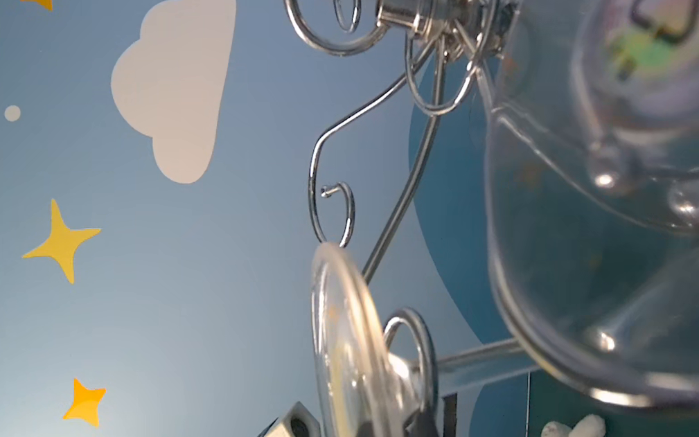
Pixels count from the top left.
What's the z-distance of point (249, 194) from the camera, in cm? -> 72.9
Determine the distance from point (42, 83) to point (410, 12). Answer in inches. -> 29.7
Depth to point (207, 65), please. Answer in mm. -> 730
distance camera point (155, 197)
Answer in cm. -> 71.4
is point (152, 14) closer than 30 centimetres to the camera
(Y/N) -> N
